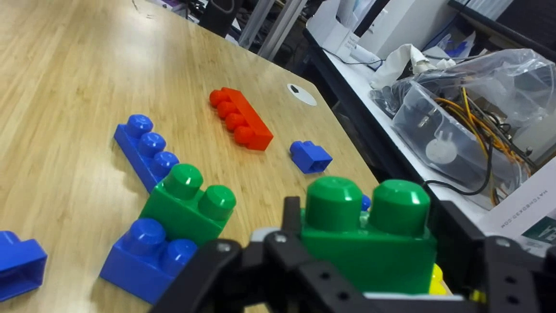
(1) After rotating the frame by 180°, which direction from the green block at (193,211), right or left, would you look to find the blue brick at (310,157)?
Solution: left
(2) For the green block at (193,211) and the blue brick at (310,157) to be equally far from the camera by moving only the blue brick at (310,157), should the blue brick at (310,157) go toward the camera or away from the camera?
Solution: toward the camera
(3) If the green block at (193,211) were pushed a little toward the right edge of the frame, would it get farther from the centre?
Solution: no
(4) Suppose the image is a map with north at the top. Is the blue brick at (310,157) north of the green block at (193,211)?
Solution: yes
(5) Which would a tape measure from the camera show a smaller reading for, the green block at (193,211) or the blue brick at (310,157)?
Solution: the green block
